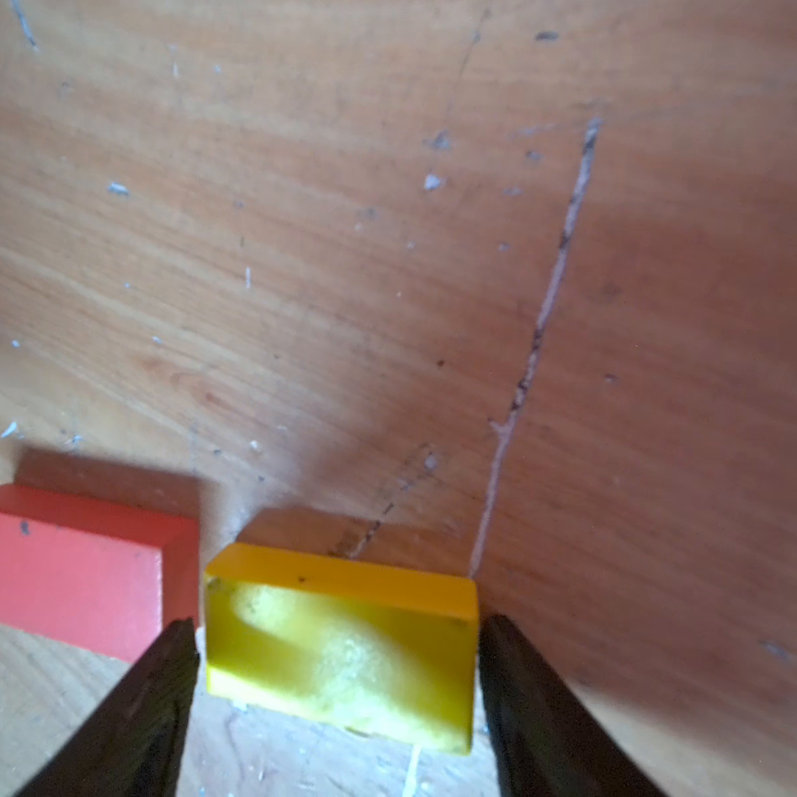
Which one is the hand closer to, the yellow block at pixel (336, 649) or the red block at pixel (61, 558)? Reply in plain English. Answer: It's the yellow block that's closer.
